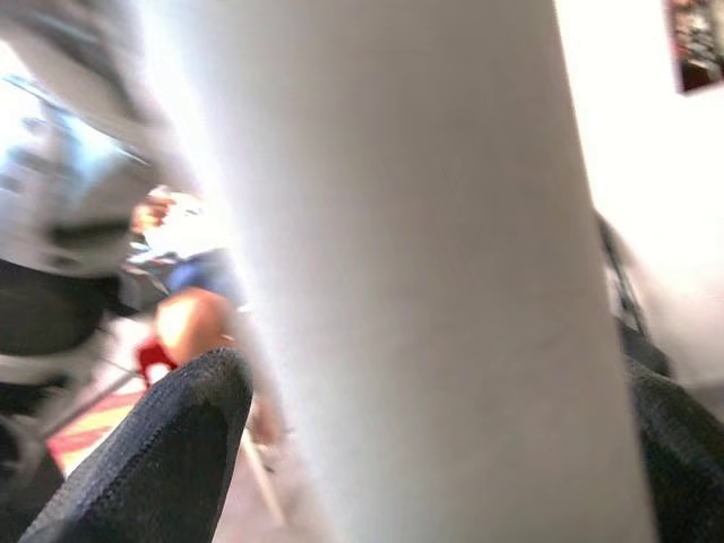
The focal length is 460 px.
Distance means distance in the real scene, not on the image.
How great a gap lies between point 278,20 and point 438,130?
1.8cm

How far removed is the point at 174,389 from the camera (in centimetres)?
7.3

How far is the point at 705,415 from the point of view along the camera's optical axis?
0.218 feet

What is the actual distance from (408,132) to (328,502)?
0.045m

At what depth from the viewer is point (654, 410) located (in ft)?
0.224

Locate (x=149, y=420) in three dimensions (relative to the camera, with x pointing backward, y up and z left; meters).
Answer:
(-0.066, -0.022, 0.031)

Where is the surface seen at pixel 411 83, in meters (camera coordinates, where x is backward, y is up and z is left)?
(-0.041, 0.017, -0.004)

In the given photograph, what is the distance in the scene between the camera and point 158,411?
6.7 centimetres

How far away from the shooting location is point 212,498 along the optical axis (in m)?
0.076

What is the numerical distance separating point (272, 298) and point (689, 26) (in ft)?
3.653

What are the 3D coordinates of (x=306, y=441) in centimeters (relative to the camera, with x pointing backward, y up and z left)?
(-5.7, -2.2, 0.7)

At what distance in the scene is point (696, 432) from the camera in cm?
6.4

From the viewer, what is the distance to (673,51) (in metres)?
0.860

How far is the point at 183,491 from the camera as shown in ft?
0.225

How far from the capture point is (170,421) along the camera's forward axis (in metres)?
0.066
